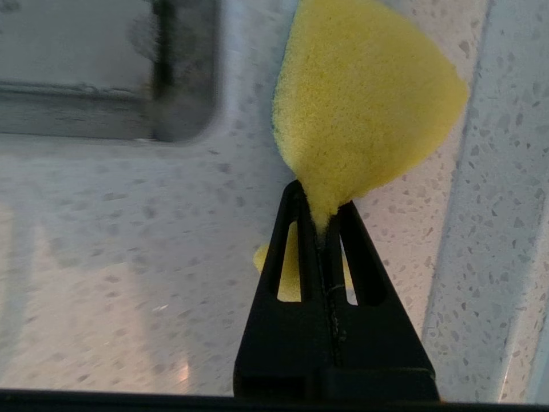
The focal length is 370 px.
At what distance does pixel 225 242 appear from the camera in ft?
0.440

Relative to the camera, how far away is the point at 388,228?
153mm

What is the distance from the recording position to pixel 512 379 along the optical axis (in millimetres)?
140

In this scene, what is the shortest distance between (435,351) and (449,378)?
1.2 cm

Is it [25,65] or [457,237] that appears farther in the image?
[457,237]

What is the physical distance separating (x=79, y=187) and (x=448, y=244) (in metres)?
0.146

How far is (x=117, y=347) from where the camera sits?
0.133 meters

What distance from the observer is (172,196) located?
126 millimetres

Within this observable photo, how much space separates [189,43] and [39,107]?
5.0 centimetres

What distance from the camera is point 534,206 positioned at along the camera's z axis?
12.6 cm

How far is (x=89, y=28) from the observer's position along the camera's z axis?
112 mm

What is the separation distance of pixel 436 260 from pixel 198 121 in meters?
0.120

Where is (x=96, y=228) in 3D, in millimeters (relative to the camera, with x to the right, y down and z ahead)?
(-58, 7, 120)

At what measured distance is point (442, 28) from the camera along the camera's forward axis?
5.38 inches

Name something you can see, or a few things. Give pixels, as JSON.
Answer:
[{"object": "yellow sponge", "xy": [364, 109]}]

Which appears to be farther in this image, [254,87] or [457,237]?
[457,237]

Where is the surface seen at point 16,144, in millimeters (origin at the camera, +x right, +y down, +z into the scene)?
(-77, -18, 111)
